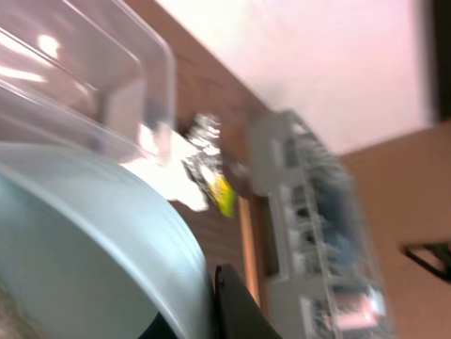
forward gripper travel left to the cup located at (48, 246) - 2 cm
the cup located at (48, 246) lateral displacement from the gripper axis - 6 cm left
